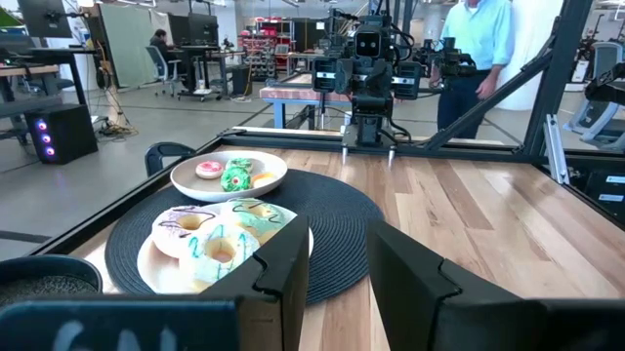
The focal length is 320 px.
<question>Camera distance of the point at (55, 252)?</question>
<answer>The point at (55, 252) sits 14.5 in from the camera.</answer>
<question>I'd like the distance from the camera to the point at (269, 47).</question>
<answer>In this image, the depth of the point at (269, 47) is roughly 188.8 in.</answer>
<question>Of the two, the point at (252, 120) and the point at (478, 256), which is closest to the camera?</question>
<answer>Out of the point at (252, 120) and the point at (478, 256), closest to the camera is the point at (478, 256).</answer>
<question>Tell me the distance from the viewpoint to the point at (328, 327).</question>
<answer>The depth of the point at (328, 327) is 11.3 in.</answer>
<question>The point at (579, 224) vs the point at (35, 91): is the first one nearer the camera? Return a boolean.</question>
<answer>True</answer>
<question>How far is the point at (579, 224) located from the point at (478, 256)?</question>
<answer>A string stretched from the point at (579, 224) to the point at (478, 256) would measure 8.0 in.</answer>
